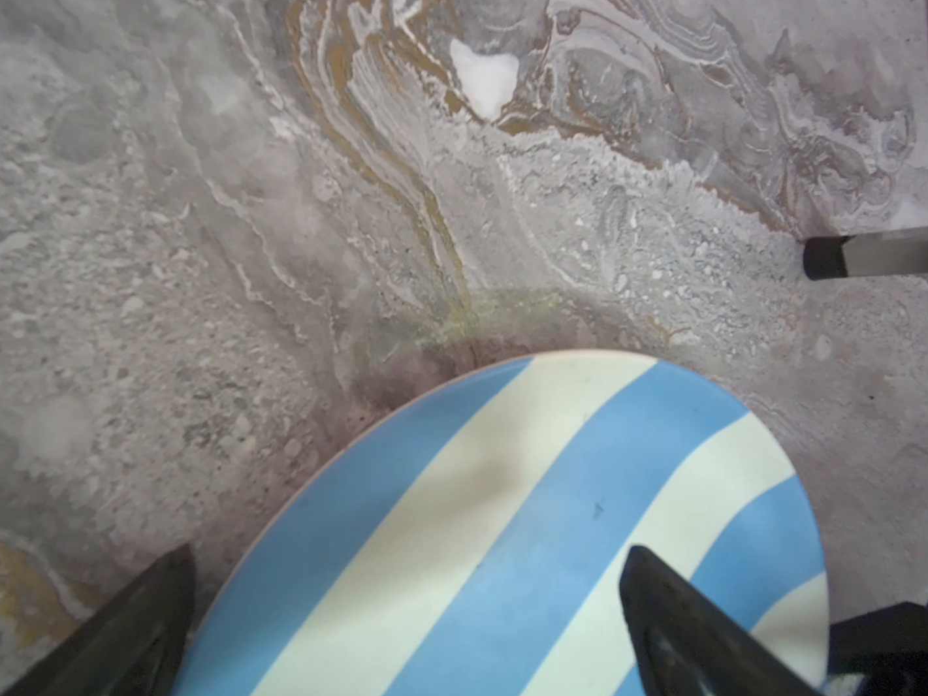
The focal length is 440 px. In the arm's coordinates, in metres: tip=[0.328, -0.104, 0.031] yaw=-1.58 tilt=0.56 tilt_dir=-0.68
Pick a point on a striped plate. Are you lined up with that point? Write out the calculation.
Striped plate: at (419, 595)
Where the gripper would land: (387, 548)
Offset right in the image ≈ 0.009 m
Offset up in the image ≈ -0.014 m
Image right, in the arm's axes = (cos(yaw), sin(yaw)) = (cos(-1.58), sin(-1.58)) = (-0.009, -1.000)
Image up, in the arm's axes = (-sin(yaw), cos(yaw)) = (1.000, -0.009)
Move = offset right · image right + offset up · image up = 0.009 · (-0.009, -1.000) + (-0.014) · (1.000, -0.009) = (-0.014, -0.009) m
Target = tip + move = (0.328, -0.104) + (-0.014, -0.009) = (0.314, -0.113) m
Distance to move = √((-0.014)² + (-0.009)²) = 0.017 m
Lined up (within 0.02 m)? 0.017 < 0.02, so yes
